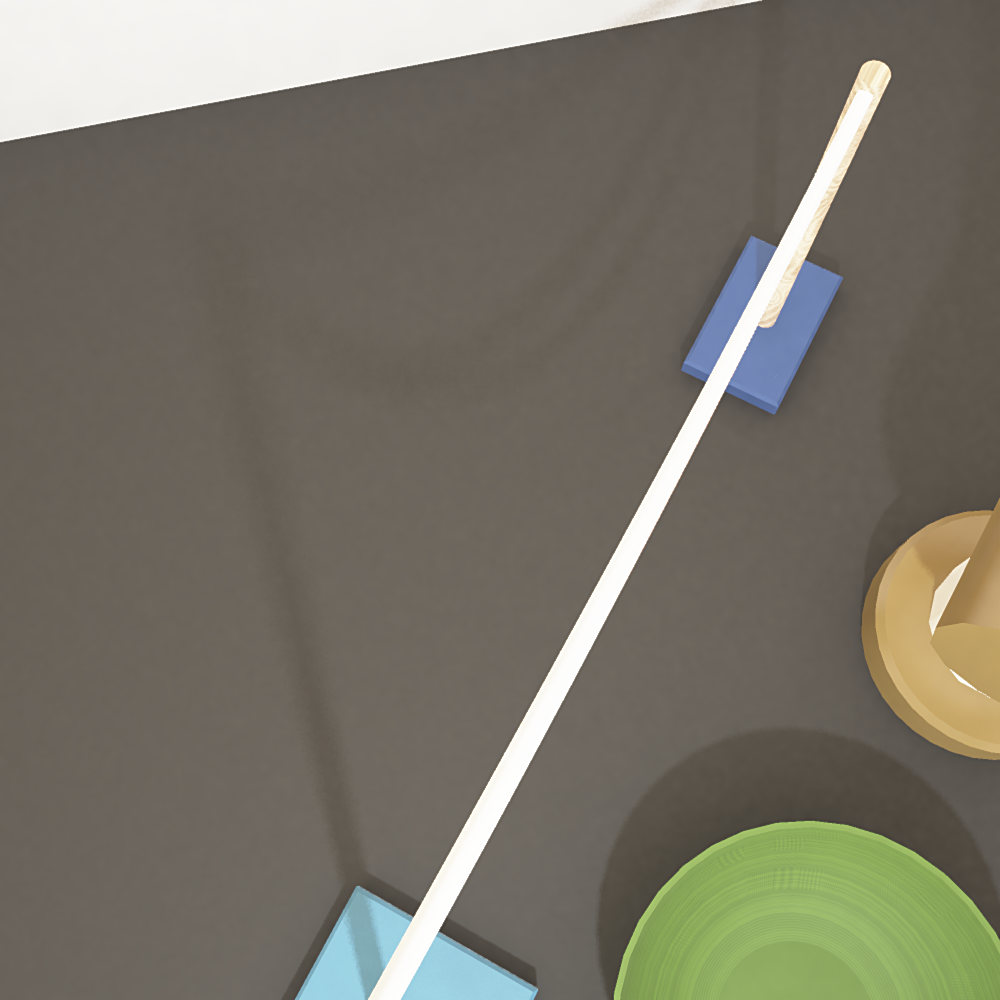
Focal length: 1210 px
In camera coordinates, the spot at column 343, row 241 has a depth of seventy-six centimetres.
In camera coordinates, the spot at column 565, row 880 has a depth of sixty-four centimetres.
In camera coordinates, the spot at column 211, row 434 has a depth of seventy-two centimetres.
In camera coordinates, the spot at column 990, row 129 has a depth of seventy-eight centimetres.
